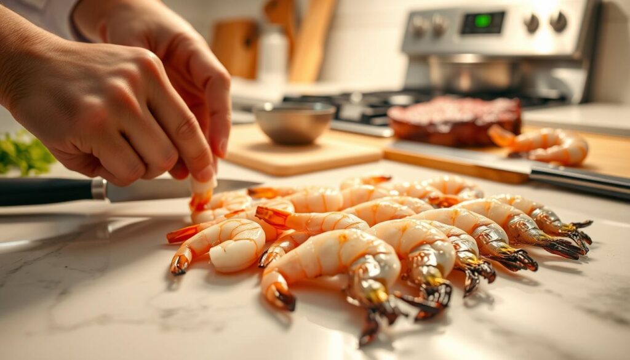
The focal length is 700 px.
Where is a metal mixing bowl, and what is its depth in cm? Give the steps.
Pixel: (293, 121)
Edges: (256, 122), (331, 120)
Size in pixels = sqrt((331 - 256)^2 + (122 - 120)^2) = 75 px
Physical size ≈ 12.2 cm
Depth = focal length * physical size / size in pixels = 700 * 12.2 / 75 = 113.9 cm
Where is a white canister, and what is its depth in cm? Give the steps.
Pixel: (272, 55)
Edges: (272, 24), (272, 82)
Size in pixels = 82 - 24 = 58 px
Physical size ≈ 16.9 cm
Depth = focal length * physical size / size in pixels = 700 * 16.9 / 58 = 204.0 cm
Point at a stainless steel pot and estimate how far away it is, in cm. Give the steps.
Pixel: (473, 74)
Edges: (429, 71), (521, 76)
Size in pixels = sqrt((521 - 429)^2 + (76 - 71)^2) = 92 px
Physical size ≈ 20.7 cm
Depth = focal length * physical size / size in pixels = 700 * 20.7 / 92 = 157.5 cm
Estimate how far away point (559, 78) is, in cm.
146.2
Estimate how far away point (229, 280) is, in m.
0.677
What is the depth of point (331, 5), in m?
1.993
